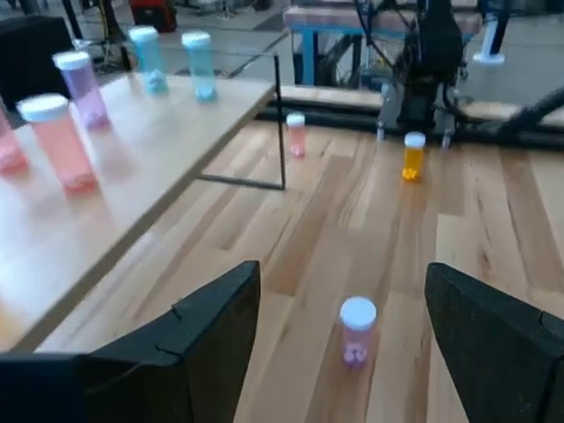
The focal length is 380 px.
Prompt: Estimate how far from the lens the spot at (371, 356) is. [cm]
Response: That's 32.1 centimetres.

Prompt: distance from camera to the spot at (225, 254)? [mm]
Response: Estimated at 437 millimetres.

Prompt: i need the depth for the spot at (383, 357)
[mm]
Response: 319 millimetres.

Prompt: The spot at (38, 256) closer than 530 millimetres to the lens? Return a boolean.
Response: True

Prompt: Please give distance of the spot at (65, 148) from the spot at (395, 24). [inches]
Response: Just about 57.1 inches.

